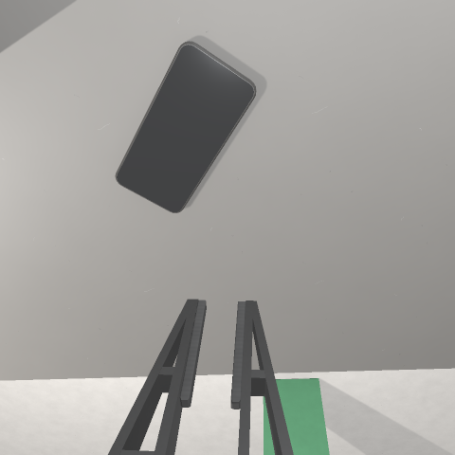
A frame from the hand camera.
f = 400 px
- Left of the end effector or right of it, where's the phone?
- Left.
- Figure out whether pixel 317,330 lies left or right of the hand.
- Right.
- Which way should the end effector shift to line up with pixel 153,168, left or right?
- Left.
- I need the distance between the fingertips and pixel 369,295.
- About 0.382 m.
- Still short of the phone after the jaws advance 0.1 m straight ahead?
- Yep.
- how far away is pixel 317,330 from the camera in this shot
- About 0.505 m.
